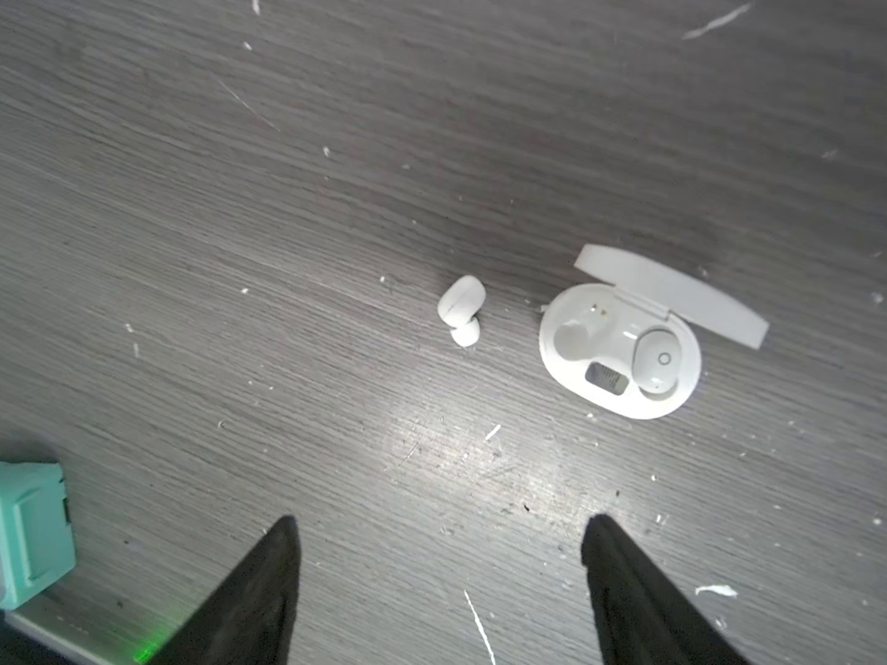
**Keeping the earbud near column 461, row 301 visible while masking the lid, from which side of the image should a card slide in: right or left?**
right

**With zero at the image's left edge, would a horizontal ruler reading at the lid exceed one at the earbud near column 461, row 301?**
yes

